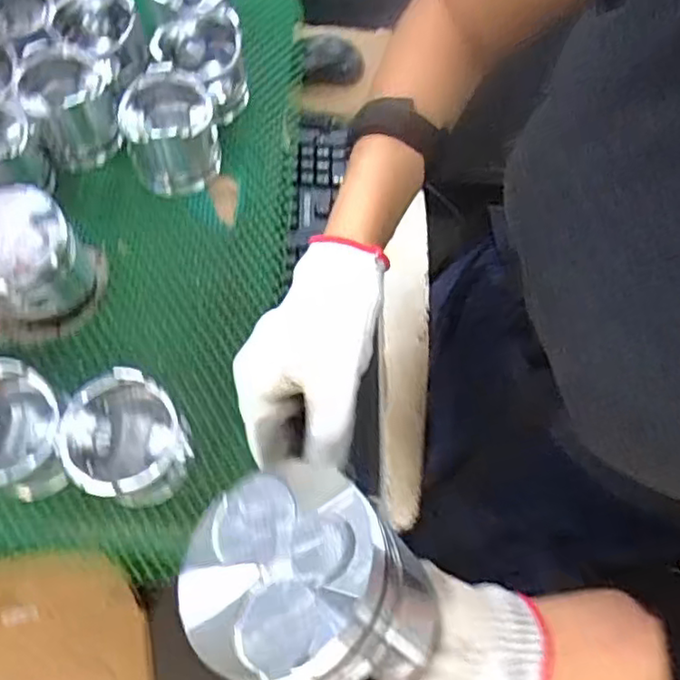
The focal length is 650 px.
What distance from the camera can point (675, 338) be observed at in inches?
9.82

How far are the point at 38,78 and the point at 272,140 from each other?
9.85 inches

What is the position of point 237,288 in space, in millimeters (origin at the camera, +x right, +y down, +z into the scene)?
(-103, -52, 643)

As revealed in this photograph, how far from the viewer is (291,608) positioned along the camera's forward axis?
0.260 metres

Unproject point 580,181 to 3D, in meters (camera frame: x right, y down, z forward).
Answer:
(0.104, -0.069, 0.278)

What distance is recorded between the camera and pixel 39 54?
635mm

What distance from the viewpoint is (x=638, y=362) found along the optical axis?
0.264 metres

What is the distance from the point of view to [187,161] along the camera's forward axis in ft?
2.092

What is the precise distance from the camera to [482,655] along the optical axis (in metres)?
0.310

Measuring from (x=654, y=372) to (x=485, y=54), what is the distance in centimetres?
25.4

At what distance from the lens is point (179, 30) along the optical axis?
681mm

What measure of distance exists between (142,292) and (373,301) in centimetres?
35.3

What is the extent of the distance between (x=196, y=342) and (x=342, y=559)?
1.292 ft

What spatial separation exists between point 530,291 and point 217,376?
370 mm

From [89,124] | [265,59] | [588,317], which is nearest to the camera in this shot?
[588,317]

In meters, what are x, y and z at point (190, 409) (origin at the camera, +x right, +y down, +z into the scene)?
(-0.139, 0.064, 0.604)

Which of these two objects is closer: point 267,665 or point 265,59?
point 267,665

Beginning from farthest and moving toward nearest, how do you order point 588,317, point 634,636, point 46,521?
point 46,521, point 634,636, point 588,317

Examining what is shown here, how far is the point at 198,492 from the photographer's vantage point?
0.575 metres

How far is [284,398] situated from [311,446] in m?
0.030

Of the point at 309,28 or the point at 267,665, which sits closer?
the point at 267,665

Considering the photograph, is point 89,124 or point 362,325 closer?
point 362,325

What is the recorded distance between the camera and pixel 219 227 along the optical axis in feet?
2.171
